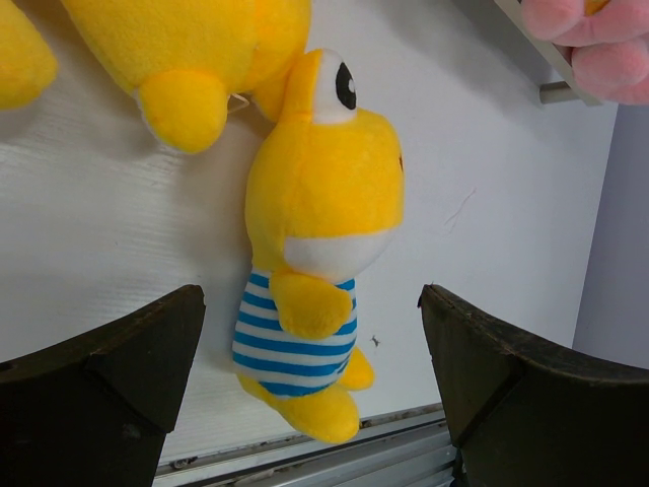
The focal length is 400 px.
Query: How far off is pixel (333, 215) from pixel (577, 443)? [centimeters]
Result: about 13.8 cm
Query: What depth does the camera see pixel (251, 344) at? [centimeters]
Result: about 22.2 cm
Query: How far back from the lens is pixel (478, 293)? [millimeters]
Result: about 456 mm
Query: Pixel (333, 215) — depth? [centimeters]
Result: about 18.6 cm
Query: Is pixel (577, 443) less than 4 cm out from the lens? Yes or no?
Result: no
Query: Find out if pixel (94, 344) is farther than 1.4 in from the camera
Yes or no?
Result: yes
